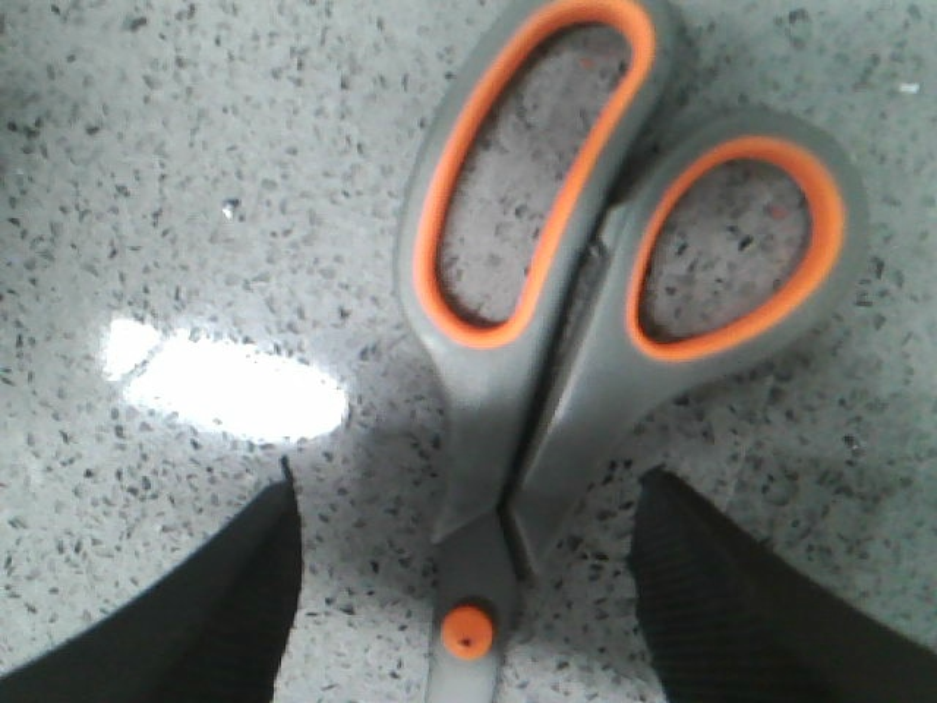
gripper advance needed to reach the scissors (metres): 0.019
the scissors vertical offset from gripper line, end-effector frame (metres; count down as positive): -0.007
the scissors lateral offset from jaws (metres; positive means right): 0.010
